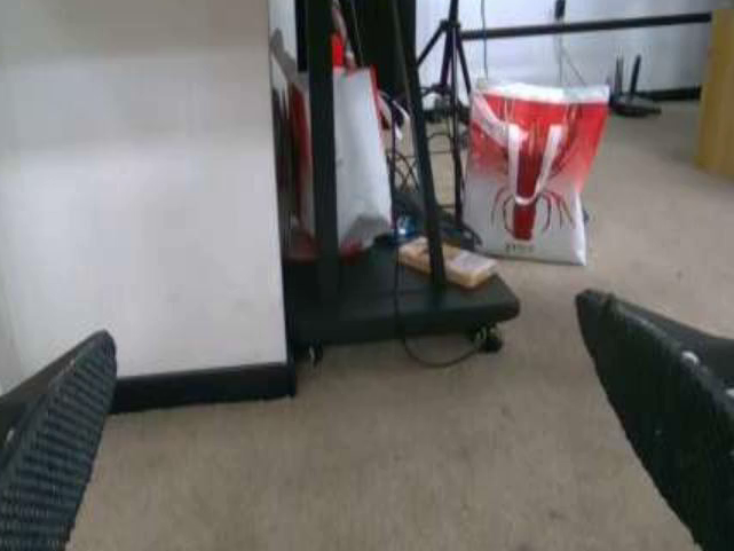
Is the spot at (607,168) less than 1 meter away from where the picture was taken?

no

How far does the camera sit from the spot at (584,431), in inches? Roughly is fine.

34 inches

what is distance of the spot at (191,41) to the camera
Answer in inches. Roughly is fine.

29 inches

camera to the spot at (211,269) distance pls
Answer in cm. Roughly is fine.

84 centimeters

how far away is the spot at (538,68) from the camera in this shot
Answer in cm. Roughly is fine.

295 centimeters

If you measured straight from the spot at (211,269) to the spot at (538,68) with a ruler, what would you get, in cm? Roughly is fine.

251 centimeters

